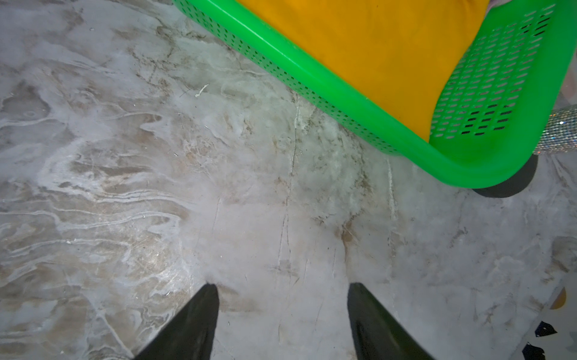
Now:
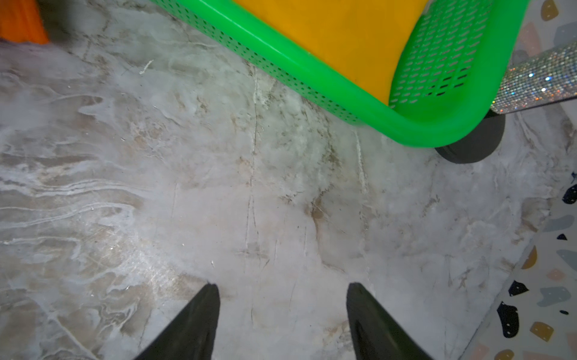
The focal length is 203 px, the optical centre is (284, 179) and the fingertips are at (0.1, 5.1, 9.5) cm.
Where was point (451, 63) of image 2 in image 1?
[491, 105]
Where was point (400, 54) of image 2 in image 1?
[440, 92]
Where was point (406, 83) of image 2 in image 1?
[441, 118]
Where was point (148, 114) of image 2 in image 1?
[200, 133]
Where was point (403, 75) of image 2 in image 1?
[438, 110]
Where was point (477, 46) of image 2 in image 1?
[519, 92]
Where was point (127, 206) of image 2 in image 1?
[174, 216]
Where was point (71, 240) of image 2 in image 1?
[123, 244]
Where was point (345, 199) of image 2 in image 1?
[375, 224]
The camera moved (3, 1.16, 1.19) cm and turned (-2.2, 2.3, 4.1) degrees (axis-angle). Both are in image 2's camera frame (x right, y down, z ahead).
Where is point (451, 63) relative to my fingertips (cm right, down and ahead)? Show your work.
In image 1: (491, 105)
Lens distortion: small, but non-square pixels can throw off triangulation
Depth by eye ~ 18.0 cm
Right of the camera ~ 14.9 cm
Down from the camera ~ -9.6 cm
From the fingertips = (right, down, depth) - fingertips = (14.9, -9.6, 18.0) - (0.1, 5.1, 9.5) = (14.8, -14.7, 8.5) cm
Would closing now pinch that exact spot? no
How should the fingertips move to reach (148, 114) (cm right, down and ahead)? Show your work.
In image 1: (200, 133)
Lens distortion: small
With the camera's turn undone = (200, 133) rotated by (2.2, -2.3, -4.1) degrees = (186, 130)
Disparity in x = 186 - 148 = 38 px
Pixels from centre = 186 - 284 = -98 px
Depth = (focal length * move right - pixels from centre * move ahead) / disparity = (203 * 3 - (-98) * 1.19) / 38 = (609 - (-116.62)) / 38 = 725.62 / 38 = 19.1 cm
Right of the camera ~ -12.8 cm
Down from the camera ~ -5.7 cm
From the fingertips = (right, down, depth) - fingertips = (-12.8, -5.7, 19.1) - (0.1, 5.1, 9.5) = (-12.9, -10.8, 9.6) cm
Would closing now pinch that exact spot? no
